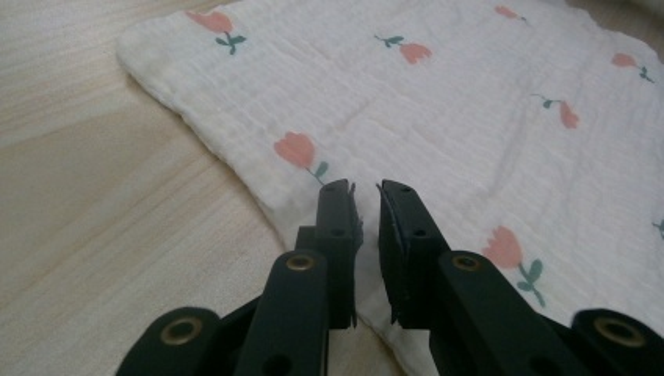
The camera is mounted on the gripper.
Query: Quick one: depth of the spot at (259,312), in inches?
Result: ~2.2 in
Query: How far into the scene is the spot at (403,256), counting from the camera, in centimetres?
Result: ~7.4 cm
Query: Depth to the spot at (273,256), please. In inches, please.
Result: ~4.2 in
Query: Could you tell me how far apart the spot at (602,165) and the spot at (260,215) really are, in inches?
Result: ~7.1 in
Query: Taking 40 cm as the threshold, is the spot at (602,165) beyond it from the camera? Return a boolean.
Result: false
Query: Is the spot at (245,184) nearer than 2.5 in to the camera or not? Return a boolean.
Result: false
